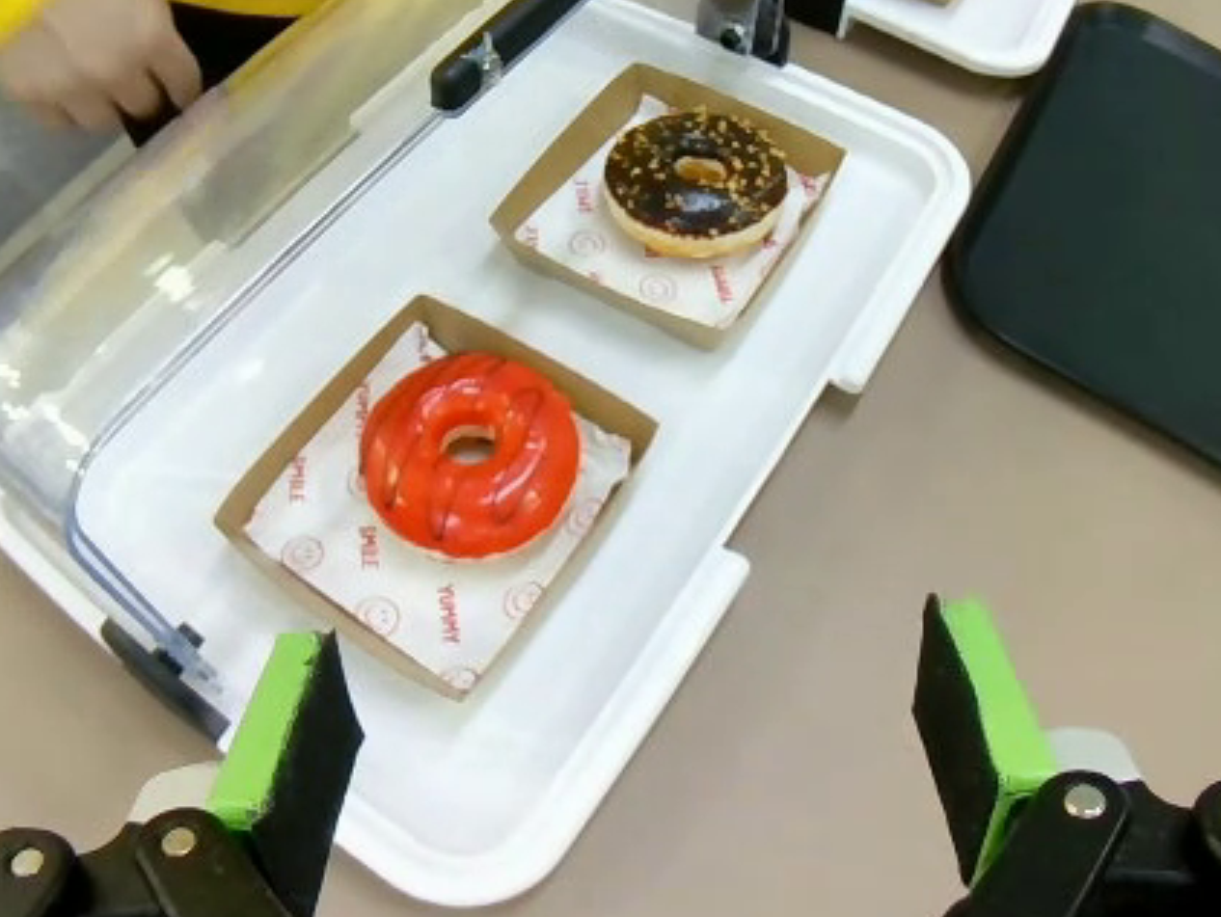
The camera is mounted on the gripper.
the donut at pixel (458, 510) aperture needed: 8.9 centimetres.
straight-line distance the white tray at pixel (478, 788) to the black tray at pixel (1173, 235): 48.0 centimetres.
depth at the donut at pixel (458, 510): 40.5 centimetres.
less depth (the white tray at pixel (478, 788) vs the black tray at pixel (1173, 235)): The white tray.
